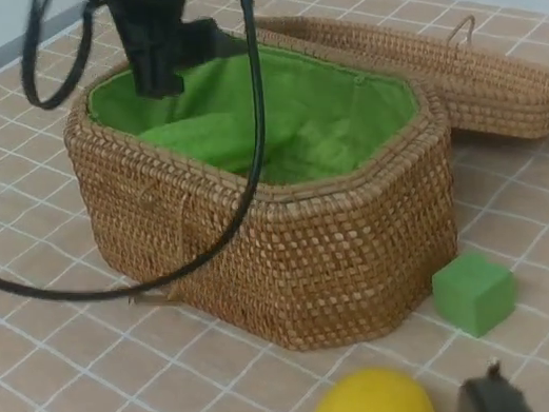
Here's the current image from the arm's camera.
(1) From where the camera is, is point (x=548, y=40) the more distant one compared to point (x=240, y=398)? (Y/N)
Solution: Y.
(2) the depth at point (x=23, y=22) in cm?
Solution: I'd estimate 116.9 centimeters.
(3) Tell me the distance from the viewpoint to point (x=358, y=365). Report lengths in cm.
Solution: It's roughly 61.2 centimeters from the lens.
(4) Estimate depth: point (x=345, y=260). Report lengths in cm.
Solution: I'd say 57.2 centimeters.
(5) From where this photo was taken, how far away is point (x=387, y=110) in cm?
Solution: The depth is 64.6 centimeters.
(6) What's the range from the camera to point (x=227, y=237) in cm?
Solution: About 56.9 centimeters from the camera.
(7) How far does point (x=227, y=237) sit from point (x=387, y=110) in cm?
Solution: 15.3 centimeters or so.
